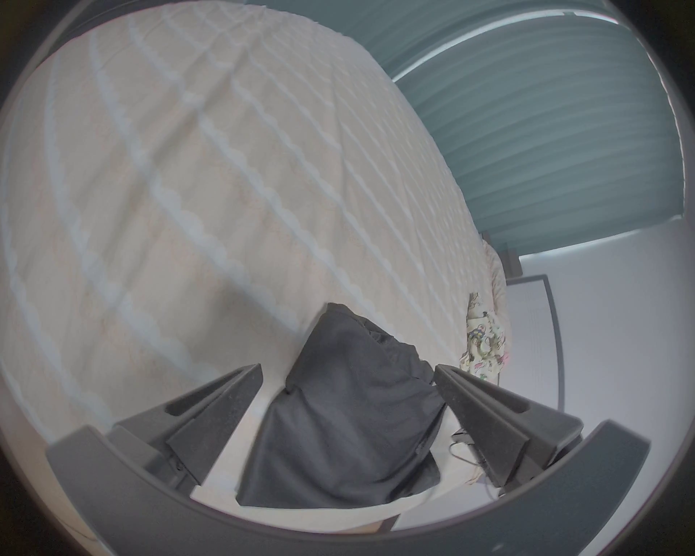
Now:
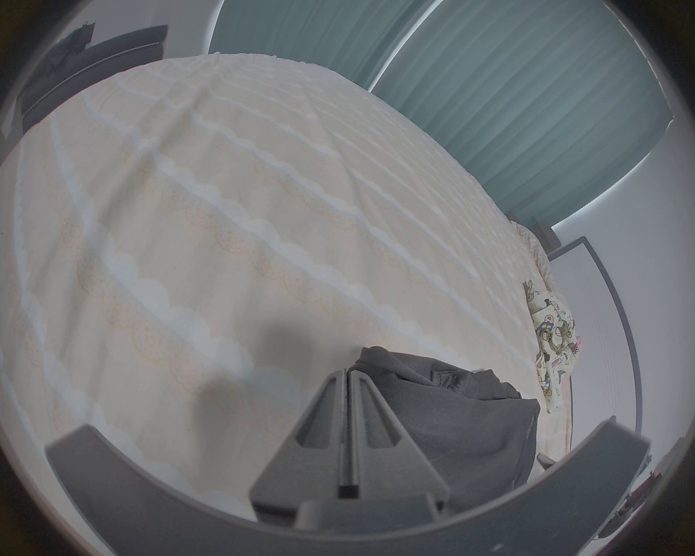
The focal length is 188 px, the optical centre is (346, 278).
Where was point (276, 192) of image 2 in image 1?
[285, 169]
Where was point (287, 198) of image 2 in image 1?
[293, 176]
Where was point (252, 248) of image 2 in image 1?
[263, 207]
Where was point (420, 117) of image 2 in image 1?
[432, 119]
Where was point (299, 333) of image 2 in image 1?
[282, 269]
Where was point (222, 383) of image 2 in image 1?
[229, 288]
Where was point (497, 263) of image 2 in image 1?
[448, 269]
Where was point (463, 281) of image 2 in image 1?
[408, 271]
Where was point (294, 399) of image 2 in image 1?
[270, 309]
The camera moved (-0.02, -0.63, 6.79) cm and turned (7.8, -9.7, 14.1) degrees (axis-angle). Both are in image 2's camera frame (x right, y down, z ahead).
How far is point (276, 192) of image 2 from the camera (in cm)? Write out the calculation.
Same point in image 1: (285, 169)
Lens distortion: too large to triangulate
Estimated depth ≈ 14.2 cm
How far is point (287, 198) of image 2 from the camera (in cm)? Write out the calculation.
Same point in image 1: (293, 176)
Lens distortion: too large to triangulate
Estimated depth ≈ 14.5 cm
